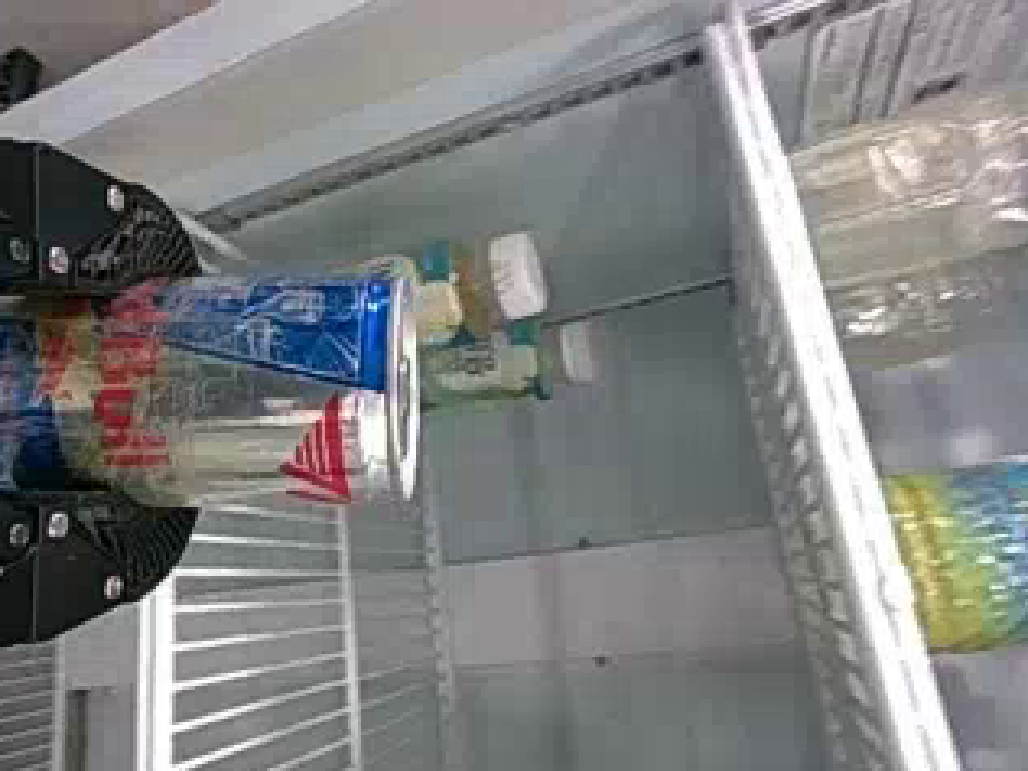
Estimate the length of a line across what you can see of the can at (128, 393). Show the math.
Physical size ≈ 4.3 cm
Edges: (128, 294), (128, 492)
Apparent size = 492 − 294 = 198 px
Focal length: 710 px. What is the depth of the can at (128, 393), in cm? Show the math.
Distance = focal length × physical size / apparent size = 710 × 4.3 / 198 = 15.4 cm
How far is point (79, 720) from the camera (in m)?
0.762
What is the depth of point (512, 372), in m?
0.461
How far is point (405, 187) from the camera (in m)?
0.396
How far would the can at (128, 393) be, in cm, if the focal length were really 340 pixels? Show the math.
Distance = focal length × physical size / apparent size = 340 × 4.3 / 198 = 7.4 cm
